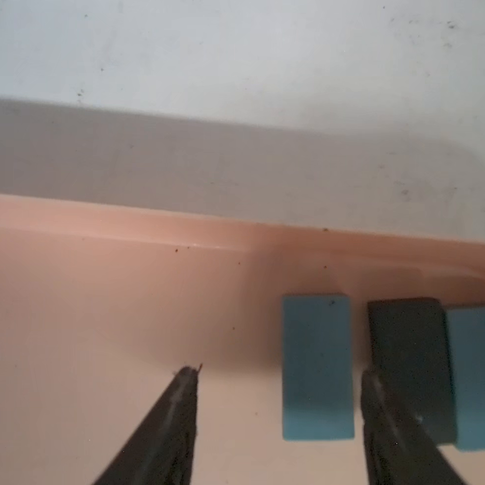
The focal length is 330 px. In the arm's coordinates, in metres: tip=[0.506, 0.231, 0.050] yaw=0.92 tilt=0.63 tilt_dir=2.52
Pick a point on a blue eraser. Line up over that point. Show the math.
Blue eraser: pixel (315, 367)
Going straight down, the gripper lands at: (282, 363)
Gap right in the picture ≈ 0.011 m
Gap up in the picture ≈ -0.002 m
Picture right, in the arm's axes = (cos(yaw), sin(yaw)) = (cos(0.92), sin(0.92)) = (0.606, 0.796)
Picture up, in the arm's axes = (-sin(yaw), cos(yaw)) = (-0.796, 0.606)
Move = gap right × picture right + gap up × picture up = 0.011 × (0.606, 0.796) + (-0.002) × (-0.796, 0.606) = (0.008, 0.008) m
Goal = tip + move = (0.506, 0.231) + (0.008, 0.008) = (0.514, 0.239) m
Length of the move = √(0.008² + 0.008²) = 0.011 m
Lined up to begin with (within 0.02 m)? 0.011 < 0.02, so yes
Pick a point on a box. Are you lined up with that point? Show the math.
Box: pixel (14, 313)
Going straight down, the gripper lands at: (282, 363)
Gap right in the picture ≈ -0.102 m
Gap up in the picture ≈ 0.012 m
Picture right, in the arm's axes = (cos(yaw), sin(yaw)) = (cos(0.92), sin(0.92)) = (0.606, 0.796)
Picture up, in the arm's axes = (-sin(yaw), cos(yaw)) = (-0.796, 0.606)
Move = gap right × picture right + gap up × picture up = -0.102 × (0.606, 0.796) + 0.012 × (-0.796, 0.606) = (-0.071, -0.074) m
Goal = tip + move = (0.506, 0.231) + (-0.071, -0.074) = (0.435, 0.157) m
Length of the move = √((-0.071)² + (-0.074)²) = 0.103 m
Lined up (within 0.02 m)? 0.103 ≥ 0.02, so no
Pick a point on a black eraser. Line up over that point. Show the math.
Black eraser: pixel (407, 347)
Going straight down, the gripper lands at: (282, 363)
Gap right in the picture ≈ 0.044 m
Gap up in the picture ≈ 0.005 m
Picture right, in the arm's axes = (cos(yaw), sin(yaw)) = (cos(0.92), sin(0.92)) = (0.606, 0.796)
Picture up, in the arm's axes = (-sin(yaw), cos(yaw)) = (-0.796, 0.606)
Move = gap right × picture right + gap up × picture up = 0.044 × (0.606, 0.796) + 0.005 × (-0.796, 0.606) = (0.023, 0.038) m
Goal = tip + move = (0.506, 0.231) + (0.023, 0.038) = (0.529, 0.269) m
Length of the move = √(0.023² + 0.038²) = 0.044 m
Lined up to begin with (within 0.02 m)? 0.044 ≥ 0.02, so no
